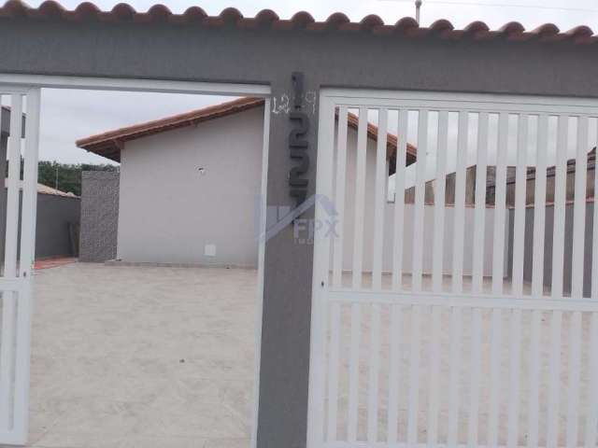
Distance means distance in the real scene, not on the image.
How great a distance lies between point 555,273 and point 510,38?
5.90 feet

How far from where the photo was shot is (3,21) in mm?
3553

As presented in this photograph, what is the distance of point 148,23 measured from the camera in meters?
3.51

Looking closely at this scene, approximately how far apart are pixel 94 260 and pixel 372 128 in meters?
11.5

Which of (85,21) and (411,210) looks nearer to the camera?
(85,21)

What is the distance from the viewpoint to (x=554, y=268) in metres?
3.66

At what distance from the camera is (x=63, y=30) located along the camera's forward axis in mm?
3537

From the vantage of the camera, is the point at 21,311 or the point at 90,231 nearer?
the point at 21,311

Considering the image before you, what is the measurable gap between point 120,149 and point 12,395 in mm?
11750

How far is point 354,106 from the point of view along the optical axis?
3.63m

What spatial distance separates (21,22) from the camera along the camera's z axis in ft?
11.6

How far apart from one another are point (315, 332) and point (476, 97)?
2.15m

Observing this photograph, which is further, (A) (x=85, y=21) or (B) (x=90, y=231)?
(B) (x=90, y=231)

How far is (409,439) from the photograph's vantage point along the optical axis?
362 cm

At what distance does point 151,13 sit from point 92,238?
1554 cm

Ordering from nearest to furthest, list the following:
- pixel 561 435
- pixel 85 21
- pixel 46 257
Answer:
pixel 85 21
pixel 561 435
pixel 46 257

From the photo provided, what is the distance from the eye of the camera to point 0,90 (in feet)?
12.0

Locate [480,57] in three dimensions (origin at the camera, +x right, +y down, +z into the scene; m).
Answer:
(1.35, -1.24, 3.54)

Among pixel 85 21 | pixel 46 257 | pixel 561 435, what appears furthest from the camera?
pixel 46 257

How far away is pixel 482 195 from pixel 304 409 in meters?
2.10

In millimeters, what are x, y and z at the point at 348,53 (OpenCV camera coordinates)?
(371, -1266, 3527)

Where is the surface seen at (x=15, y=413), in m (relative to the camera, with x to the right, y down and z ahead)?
(-2.17, 1.46, 3.64)

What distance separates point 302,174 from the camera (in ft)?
11.5
